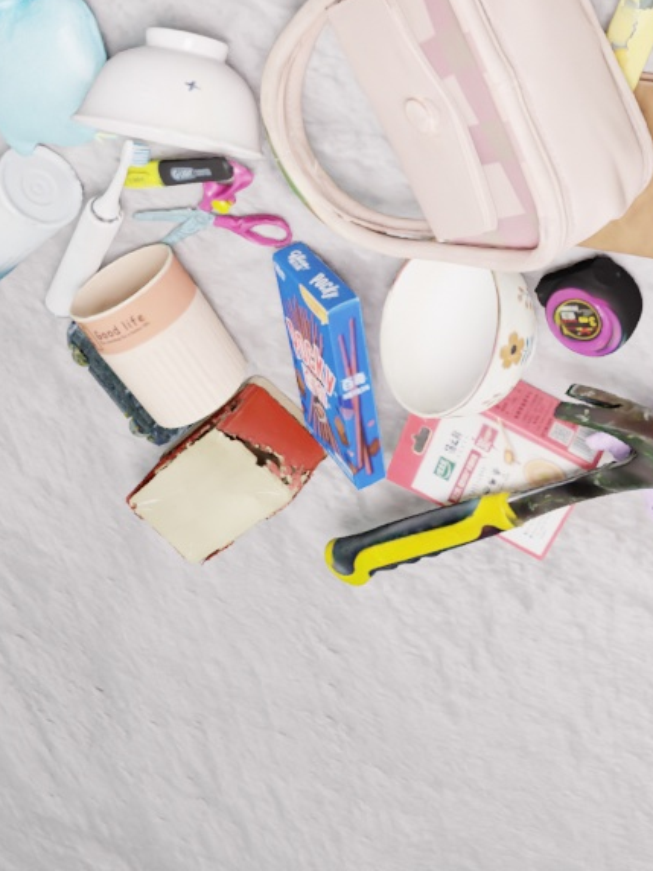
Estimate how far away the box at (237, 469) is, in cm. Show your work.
Edges: (153, 529), (295, 404)
Physical size: about 14.4 cm
Size in the image = sqrt((295 - 153)^2 + (529 - 404)^2) = 189 px
Focal length: about 1400 px
Distance from the camera = focal length * physical size / size in the image = 1400 * 14.4 / 189 = 106.7 cm
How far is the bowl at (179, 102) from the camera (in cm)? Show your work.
Edges: (74, 114), (260, 151)
Physical size: about 11.5 cm
Size in the image = sqrt((260 - 74)^2 + (151 - 114)^2) = 190 px
Distance from the camera = focal length * physical size / size in the image = 1400 * 11.5 / 190 = 84.7 cm
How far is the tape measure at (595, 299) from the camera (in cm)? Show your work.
Edges: (575, 262), (613, 352)
Physical size: about 5.9 cm
Size in the image = sqrt((613 - 575)^2 + (352 - 262)^2) = 98 px
Distance from the camera = focal length * physical size / size in the image = 1400 * 5.9 / 98 = 84.3 cm
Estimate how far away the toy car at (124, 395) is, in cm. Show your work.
Edges: (66, 331), (180, 437)
Physical size: about 11.9 cm
Size in the image = sqrt((180 - 66)^2 + (437 - 331)^2) = 156 px
Distance from the camera = focal length * physical size / size in the image = 1400 * 11.9 / 156 = 106.8 cm
